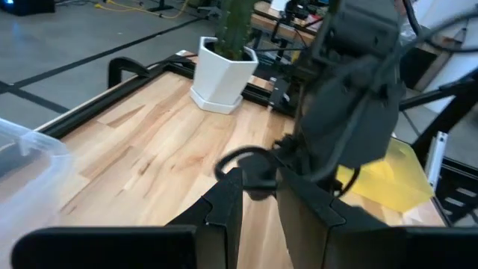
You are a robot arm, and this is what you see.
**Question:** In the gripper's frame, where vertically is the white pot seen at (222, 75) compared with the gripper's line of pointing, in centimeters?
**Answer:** Up 0.3 cm

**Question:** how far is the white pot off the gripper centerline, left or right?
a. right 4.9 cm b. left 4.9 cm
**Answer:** b.

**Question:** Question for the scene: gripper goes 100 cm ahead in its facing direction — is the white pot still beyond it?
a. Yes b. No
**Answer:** b.

